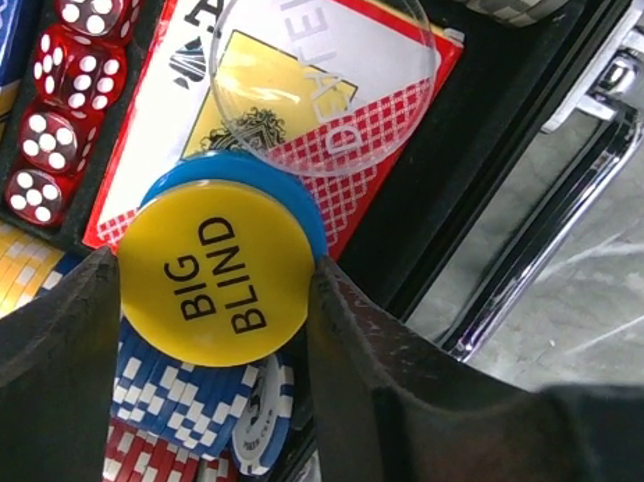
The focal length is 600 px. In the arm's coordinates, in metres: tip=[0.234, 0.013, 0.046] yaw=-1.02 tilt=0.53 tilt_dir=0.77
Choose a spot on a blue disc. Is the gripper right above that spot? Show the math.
Blue disc: at (220, 165)
Spot straight below the gripper: (221, 264)
Gap right in the picture ≈ 0.000 m
Gap up in the picture ≈ 0.026 m
Picture right, in the arm's axes = (cos(yaw), sin(yaw)) = (cos(-1.02), sin(-1.02)) = (0.523, -0.852)
Picture up, in the arm's axes = (-sin(yaw), cos(yaw)) = (0.852, 0.523)
Move = gap right × picture right + gap up × picture up = 0.000 × (0.523, -0.852) + 0.026 × (0.852, 0.523) = (0.022, 0.014) m
New position = tip + move = (0.234, 0.013) + (0.022, 0.014) = (0.256, 0.027) m
Length of the move = √(0.022² + 0.014²) = 0.026 m
Lined up (within 0.02 m)? 0.026 ≥ 0.02, so no
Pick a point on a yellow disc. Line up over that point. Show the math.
Yellow disc: at (216, 256)
Spot straight below the gripper: (221, 264)
Gap right in the picture ≈ 0.001 m
Gap up in the picture ≈ 0.009 m
Picture right, in the arm's axes = (cos(yaw), sin(yaw)) = (cos(-1.02), sin(-1.02)) = (0.523, -0.852)
Picture up, in the arm's axes = (-sin(yaw), cos(yaw)) = (0.852, 0.523)
Move = gap right × picture right + gap up × picture up = 0.001 × (0.523, -0.852) + 0.009 × (0.852, 0.523) = (0.008, 0.004) m
New position = tip + move = (0.234, 0.013) + (0.008, 0.004) = (0.242, 0.017) m
Length of the move = √(0.008² + 0.004²) = 0.009 m
Already lined up (within 0.02 m)? 0.009 < 0.02, so yes
